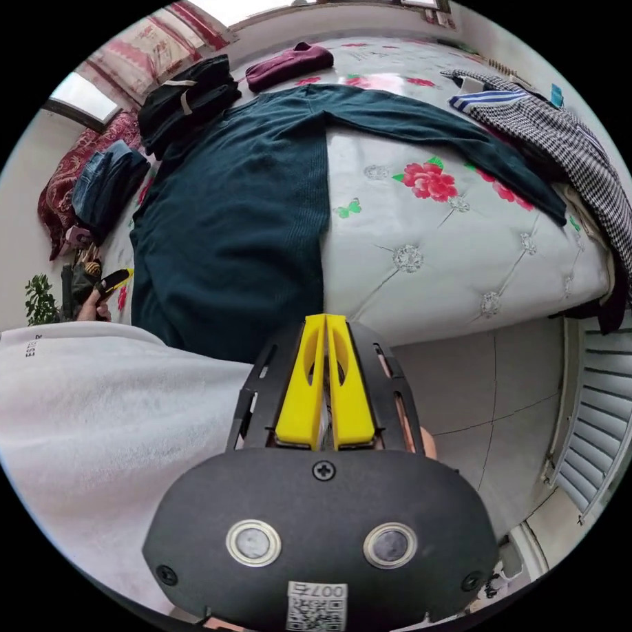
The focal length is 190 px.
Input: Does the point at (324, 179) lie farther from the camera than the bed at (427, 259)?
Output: Yes
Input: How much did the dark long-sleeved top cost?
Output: I can't tell the top's price from a photo.
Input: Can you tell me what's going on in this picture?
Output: A gripper with yellow jaws is held in front of a bed with a floral cover, where a dark long-sleeved top is spread out among other folded and loose clothes.
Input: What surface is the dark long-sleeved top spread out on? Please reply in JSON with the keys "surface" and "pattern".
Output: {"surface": "bed", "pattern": "red flowers with green leaves on a pale background"}
